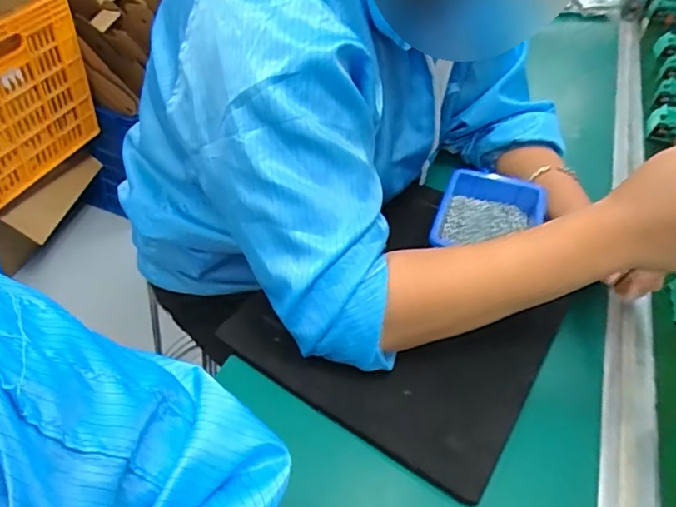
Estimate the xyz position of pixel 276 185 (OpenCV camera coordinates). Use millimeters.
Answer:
(-51, -55, 418)

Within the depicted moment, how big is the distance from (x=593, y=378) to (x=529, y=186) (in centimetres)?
21.5

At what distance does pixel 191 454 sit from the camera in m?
0.272

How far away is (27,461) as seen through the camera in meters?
0.185

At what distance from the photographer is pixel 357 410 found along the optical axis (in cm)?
44.1

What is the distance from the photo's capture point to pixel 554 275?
44.0 cm

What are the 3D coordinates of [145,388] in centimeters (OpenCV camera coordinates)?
(-10.0, 6.9, 26.0)

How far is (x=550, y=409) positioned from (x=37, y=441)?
401 mm

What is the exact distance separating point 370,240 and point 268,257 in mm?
85

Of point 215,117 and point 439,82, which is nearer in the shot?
point 215,117

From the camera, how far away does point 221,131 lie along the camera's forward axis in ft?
1.449

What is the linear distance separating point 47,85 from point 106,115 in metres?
0.253

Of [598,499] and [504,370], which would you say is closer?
[598,499]

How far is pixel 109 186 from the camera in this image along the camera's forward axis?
63.29 inches

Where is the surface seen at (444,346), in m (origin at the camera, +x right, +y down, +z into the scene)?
(0.089, 0.081, 0.484)

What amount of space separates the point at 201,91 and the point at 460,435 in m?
0.365

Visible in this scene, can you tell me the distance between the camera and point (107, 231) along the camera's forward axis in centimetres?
166.5

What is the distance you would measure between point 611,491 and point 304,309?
258 millimetres

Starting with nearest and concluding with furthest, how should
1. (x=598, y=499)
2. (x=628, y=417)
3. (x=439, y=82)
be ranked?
(x=598, y=499)
(x=628, y=417)
(x=439, y=82)

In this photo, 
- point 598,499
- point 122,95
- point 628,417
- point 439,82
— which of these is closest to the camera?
point 598,499

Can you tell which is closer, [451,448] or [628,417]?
[451,448]

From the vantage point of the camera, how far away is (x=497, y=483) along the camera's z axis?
0.414m

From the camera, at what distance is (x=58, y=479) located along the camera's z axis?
0.652ft
